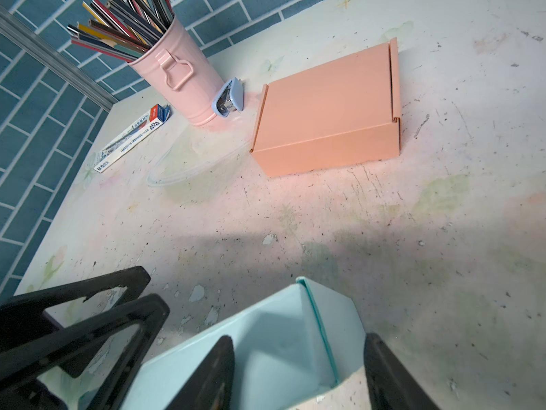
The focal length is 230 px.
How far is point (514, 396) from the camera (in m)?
0.135
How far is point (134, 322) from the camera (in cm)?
12.2
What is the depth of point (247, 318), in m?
0.105
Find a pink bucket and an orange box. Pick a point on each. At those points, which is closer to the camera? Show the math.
Pink bucket: pixel (173, 66), depth ≈ 32.3 cm
Orange box: pixel (328, 115), depth ≈ 22.5 cm
Comparison: 22.5 < 32.3
Closer: orange box
